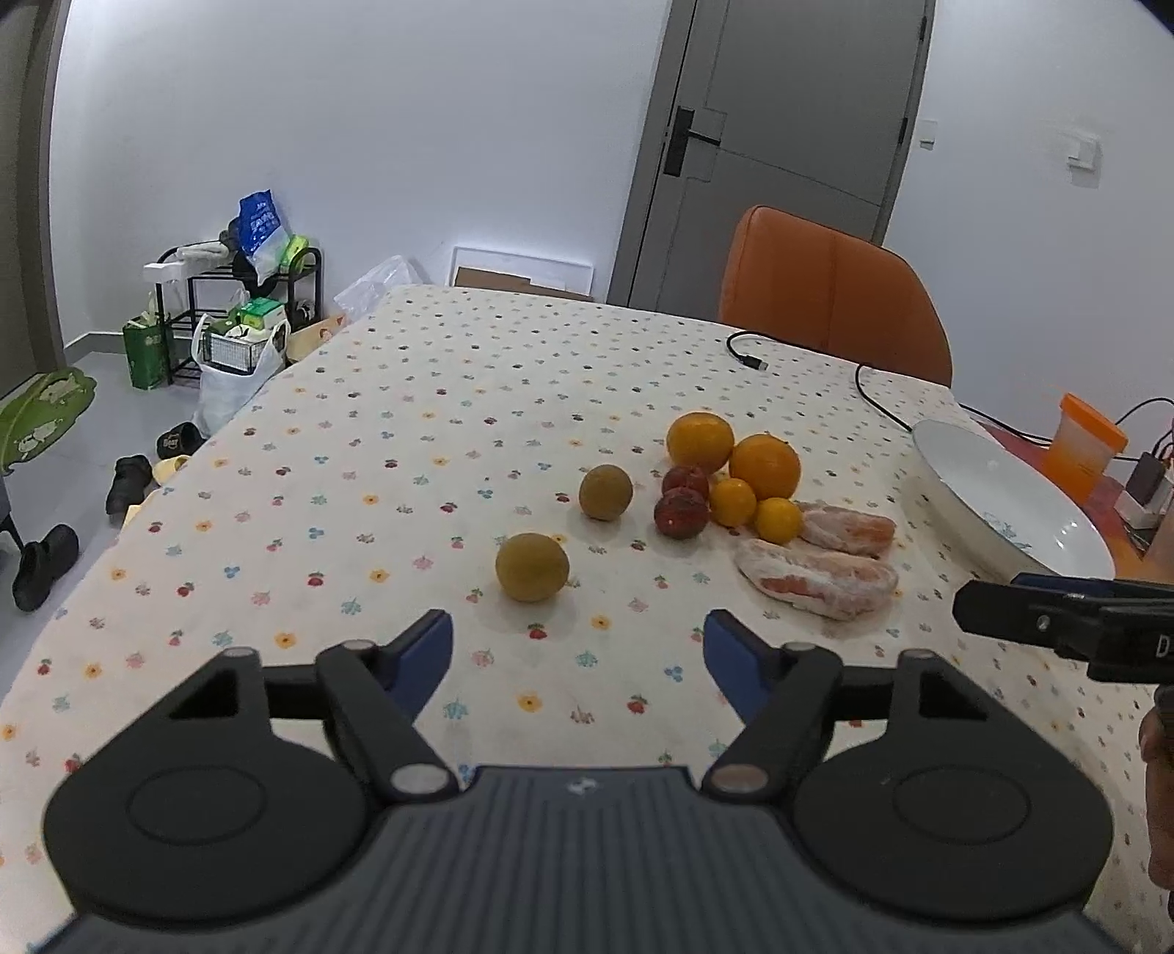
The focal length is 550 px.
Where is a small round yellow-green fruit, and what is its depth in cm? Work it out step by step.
Pixel: (532, 564)
Edges: (495, 567), (569, 567)
Size in the image = 569 − 495 = 74 px
Real size ≈ 2.8 cm
Depth = focal length × real size ÷ size in the image = 550 × 2.8 ÷ 74 = 20.8 cm
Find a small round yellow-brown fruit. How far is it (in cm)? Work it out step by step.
Pixel: (698, 439)
Edges: (668, 431), (731, 449)
Size in the image = √((731 − 668)² + (449 − 431)²) = 66 px
Real size ≈ 3.7 cm
Depth = focal length × real size ÷ size in the image = 550 × 3.7 ÷ 66 = 30.8 cm
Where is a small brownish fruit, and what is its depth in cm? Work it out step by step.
Pixel: (682, 514)
Edges: (656, 504), (707, 523)
Size in the image = √((707 − 656)² + (523 − 504)²) = 54 px
Real size ≈ 2.7 cm
Depth = focal length × real size ÷ size in the image = 550 × 2.7 ÷ 54 = 27.5 cm
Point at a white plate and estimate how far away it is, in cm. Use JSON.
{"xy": [1012, 518], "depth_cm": 35.2}
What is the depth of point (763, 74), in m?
1.285
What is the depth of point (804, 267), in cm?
70.8
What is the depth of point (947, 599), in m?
0.257
